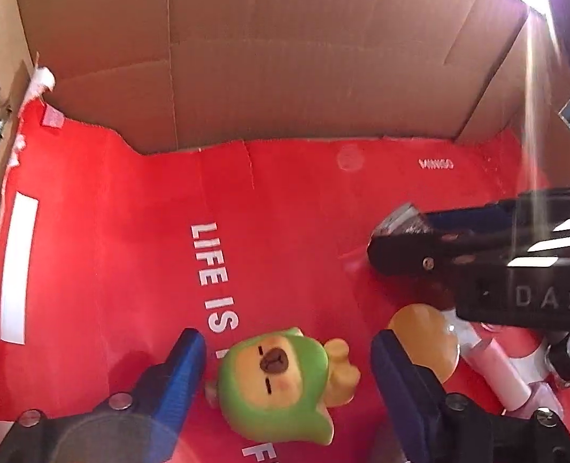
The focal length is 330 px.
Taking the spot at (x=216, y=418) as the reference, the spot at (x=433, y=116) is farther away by 4.0 in.
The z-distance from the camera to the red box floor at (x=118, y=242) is 5.1 in.
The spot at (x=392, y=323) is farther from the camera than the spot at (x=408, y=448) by 2.2 in.
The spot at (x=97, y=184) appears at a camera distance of 5.2 in.
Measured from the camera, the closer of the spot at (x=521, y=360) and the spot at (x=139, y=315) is the spot at (x=139, y=315).
